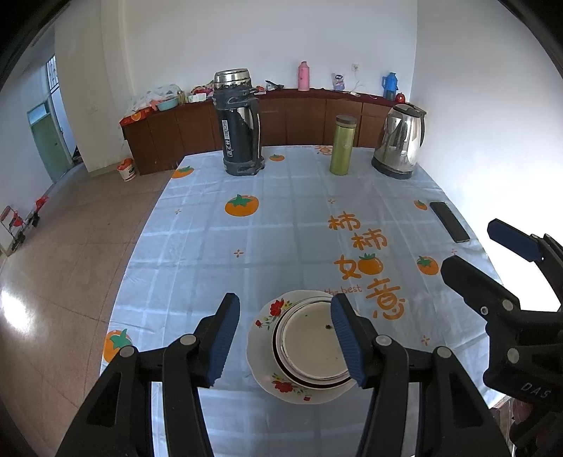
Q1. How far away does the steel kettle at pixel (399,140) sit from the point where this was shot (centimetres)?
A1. 57.8 cm.

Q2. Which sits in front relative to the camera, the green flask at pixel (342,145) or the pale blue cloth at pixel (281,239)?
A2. The pale blue cloth.

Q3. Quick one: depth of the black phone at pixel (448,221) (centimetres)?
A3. 49.6 cm.

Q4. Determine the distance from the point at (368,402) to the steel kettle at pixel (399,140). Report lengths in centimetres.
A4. 71.2 cm.

